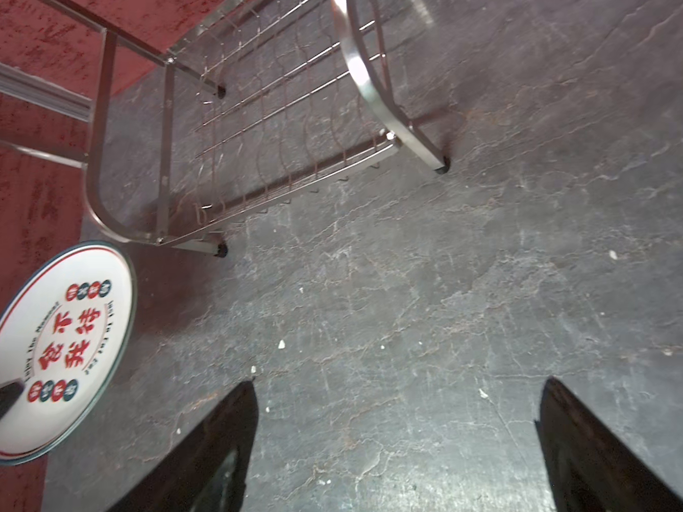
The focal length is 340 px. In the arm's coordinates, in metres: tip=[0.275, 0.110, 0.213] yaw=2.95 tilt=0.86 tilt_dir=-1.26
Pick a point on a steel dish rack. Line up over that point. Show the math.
Steel dish rack: pixel (354, 52)
Spot straight below the gripper: (522, 344)
Offset right in the image ≈ -0.060 m
Offset up in the image ≈ 0.166 m
Image right, in the arm's axes = (cos(yaw), sin(yaw)) = (cos(2.95), sin(2.95)) = (-0.982, 0.190)
Image up, in the arm's axes = (-sin(yaw), cos(yaw)) = (-0.190, -0.982)
Move = offset right × image right + offset up × image up = -0.060 × (-0.982, 0.190) + 0.166 × (-0.190, -0.982) = (0.027, -0.174) m
New position = tip + move = (0.275, 0.110) + (0.027, -0.174) = (0.302, -0.064) m
Distance to move = √(0.027² + (-0.174)²) = 0.176 m
Lined up before moving (within 0.02 m)? 0.176 ≥ 0.02, so no
